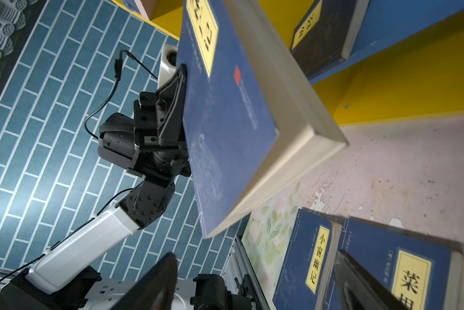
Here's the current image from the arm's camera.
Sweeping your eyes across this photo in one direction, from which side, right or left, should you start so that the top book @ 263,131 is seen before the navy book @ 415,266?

Left.

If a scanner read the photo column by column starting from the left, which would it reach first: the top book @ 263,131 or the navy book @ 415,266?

The top book.

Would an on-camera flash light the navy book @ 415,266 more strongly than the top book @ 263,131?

No.

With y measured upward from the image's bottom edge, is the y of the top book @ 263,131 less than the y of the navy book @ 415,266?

No.

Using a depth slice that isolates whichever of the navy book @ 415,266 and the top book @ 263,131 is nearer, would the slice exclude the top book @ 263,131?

No.

